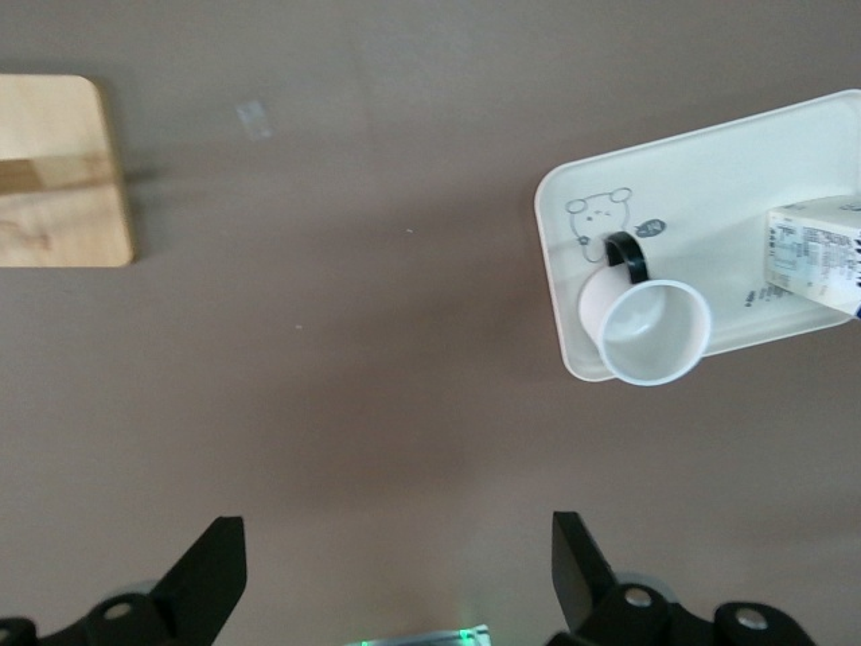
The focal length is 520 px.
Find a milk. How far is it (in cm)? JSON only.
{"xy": [814, 255], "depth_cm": 43.2}
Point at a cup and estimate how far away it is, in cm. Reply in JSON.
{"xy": [645, 323], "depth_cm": 51.7}
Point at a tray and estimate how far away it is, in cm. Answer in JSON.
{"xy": [701, 148], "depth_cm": 45.5}
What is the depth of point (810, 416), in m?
0.558
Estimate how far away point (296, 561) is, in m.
0.621
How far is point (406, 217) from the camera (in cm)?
47.5
